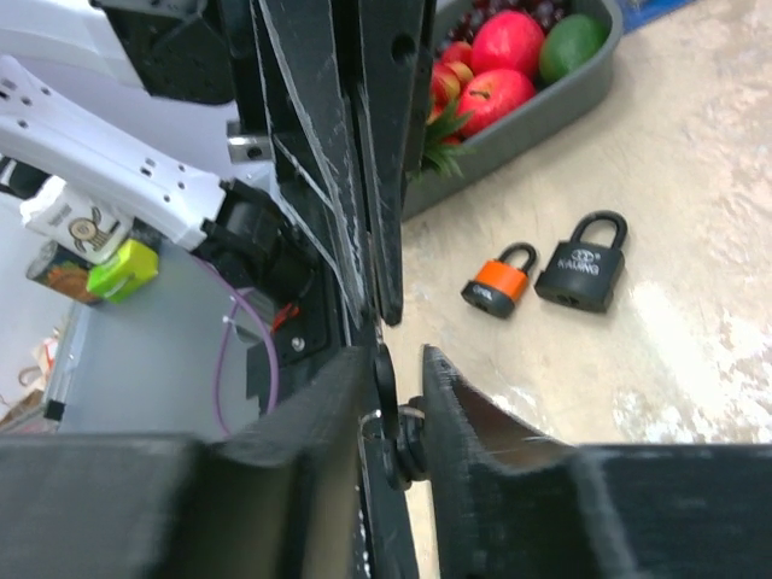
As seen in the frame, on which horizontal side of the fingertips is the orange padlock at (x=499, y=284)?
right

Does a forward move of 0.1m leave the gripper's fingertips short of the black padlock at (x=580, y=276)? Write 1 for yes and 0 for no.
1

Relative to the fruit tray at (x=574, y=95), where is the orange padlock at (x=499, y=284) along the camera's left/right, up/down and forward/back axes? In m, please.
left by 0.076m, then down by 0.173m, then back by 0.031m

In this photo, which way must the black padlock at (x=580, y=276) travel vertically to reach the fruit tray at (x=574, y=95): up or down?
up

To bring the black padlock at (x=580, y=276) into line with the stationary gripper, toward which side of the picture should it be moved?
left

